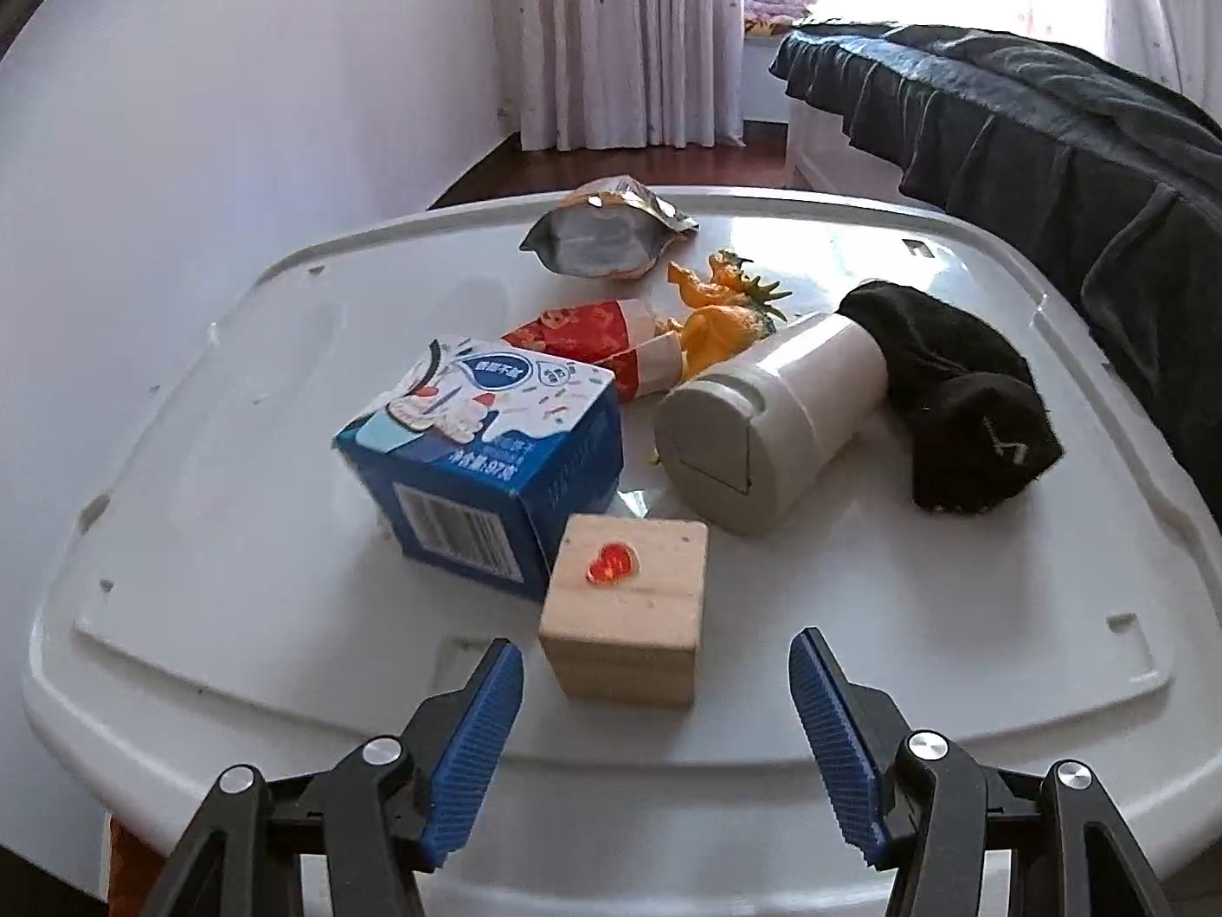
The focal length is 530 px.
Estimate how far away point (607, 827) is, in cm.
11.4
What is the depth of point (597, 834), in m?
0.113
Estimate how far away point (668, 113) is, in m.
1.486
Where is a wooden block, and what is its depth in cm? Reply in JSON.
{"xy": [625, 638], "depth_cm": 10.8}
